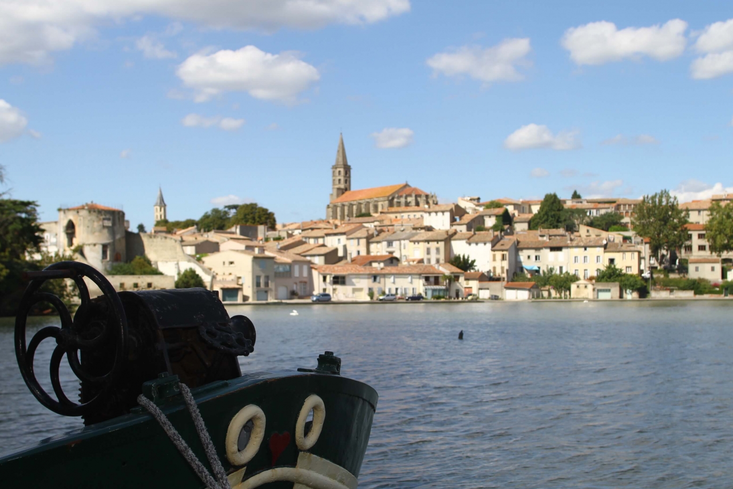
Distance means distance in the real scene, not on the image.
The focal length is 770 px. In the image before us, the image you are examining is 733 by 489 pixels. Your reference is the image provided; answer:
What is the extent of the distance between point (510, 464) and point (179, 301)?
25.6ft

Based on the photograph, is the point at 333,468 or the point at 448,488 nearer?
the point at 333,468

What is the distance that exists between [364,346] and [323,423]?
27855 millimetres

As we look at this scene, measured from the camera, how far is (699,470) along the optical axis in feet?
37.4

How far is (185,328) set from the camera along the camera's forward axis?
557cm

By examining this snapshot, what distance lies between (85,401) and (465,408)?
42.1ft

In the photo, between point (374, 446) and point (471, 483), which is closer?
point (471, 483)

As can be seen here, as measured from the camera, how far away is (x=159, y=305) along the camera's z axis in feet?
17.8

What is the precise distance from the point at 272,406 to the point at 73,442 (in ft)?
4.25

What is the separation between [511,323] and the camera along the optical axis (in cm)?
4953

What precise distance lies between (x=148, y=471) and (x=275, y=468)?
0.97m

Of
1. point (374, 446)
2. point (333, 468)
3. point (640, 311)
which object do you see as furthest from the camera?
point (640, 311)

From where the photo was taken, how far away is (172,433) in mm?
4449

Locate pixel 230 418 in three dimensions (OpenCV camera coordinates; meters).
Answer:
(-0.84, 1.07, 4.75)

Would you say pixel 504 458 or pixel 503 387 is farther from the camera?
pixel 503 387

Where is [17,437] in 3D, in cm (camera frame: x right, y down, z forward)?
(-638, 354, 1423)

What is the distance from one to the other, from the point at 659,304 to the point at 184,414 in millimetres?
78084

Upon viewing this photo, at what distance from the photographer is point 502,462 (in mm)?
12058

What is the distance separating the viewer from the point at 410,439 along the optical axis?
13.7m

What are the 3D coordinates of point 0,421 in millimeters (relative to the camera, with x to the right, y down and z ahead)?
(-7564, 3666, 16094)

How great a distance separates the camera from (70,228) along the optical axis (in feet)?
252

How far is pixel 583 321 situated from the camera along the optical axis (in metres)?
50.9

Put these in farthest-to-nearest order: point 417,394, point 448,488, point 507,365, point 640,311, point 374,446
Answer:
point 640,311 > point 507,365 > point 417,394 > point 374,446 > point 448,488
